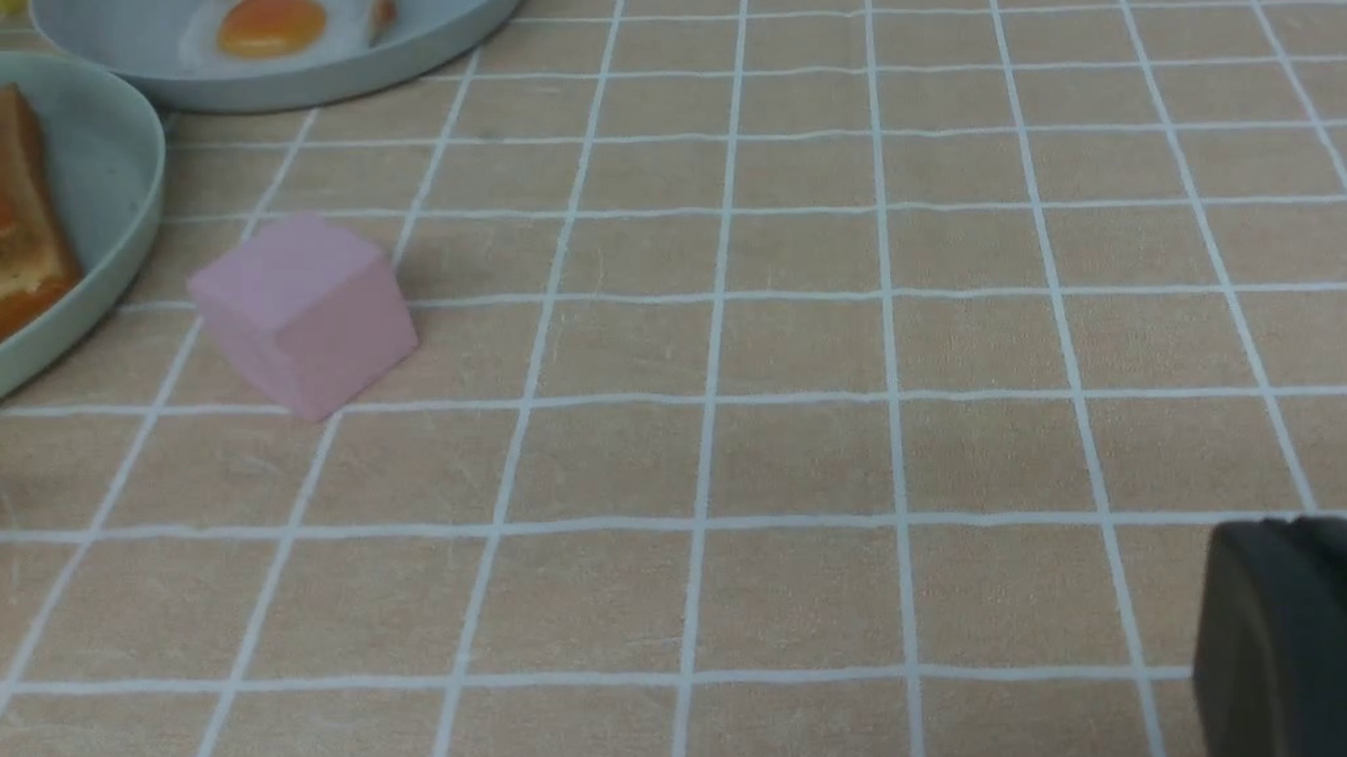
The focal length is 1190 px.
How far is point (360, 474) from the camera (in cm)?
29.3
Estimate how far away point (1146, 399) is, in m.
0.303
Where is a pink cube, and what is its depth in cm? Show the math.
Pixel: (299, 297)
Edge pixels: (256, 235), (364, 389)
Apparent size = √((364 − 256)² + (389 − 235)²) = 188 px
Physical size ≈ 4.7 cm
Depth = focal length × physical size ÷ apparent size = 1190 × 4.7 ÷ 188 = 29.8 cm
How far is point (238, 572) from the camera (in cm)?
27.3
